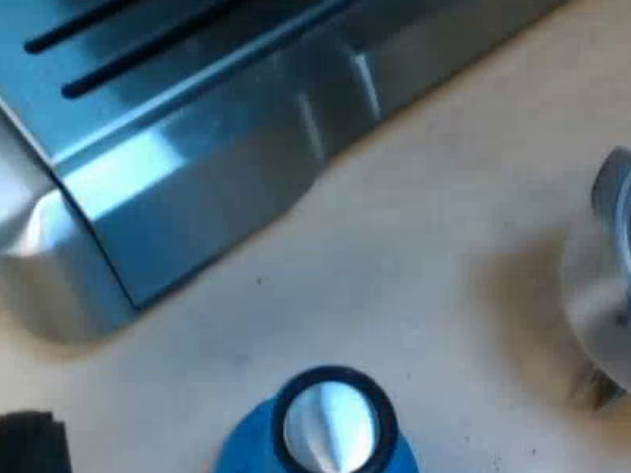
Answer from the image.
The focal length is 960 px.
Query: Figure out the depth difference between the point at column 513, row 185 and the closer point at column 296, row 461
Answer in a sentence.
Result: Compared with the point at column 296, row 461, the point at column 513, row 185 is farther from the lens by 0.110 meters.
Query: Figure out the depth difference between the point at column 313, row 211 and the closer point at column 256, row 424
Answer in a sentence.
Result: Compared with the point at column 256, row 424, the point at column 313, row 211 is farther from the lens by 0.044 meters.
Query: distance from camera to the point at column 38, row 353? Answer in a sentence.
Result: The range from the camera to the point at column 38, row 353 is 0.253 meters.
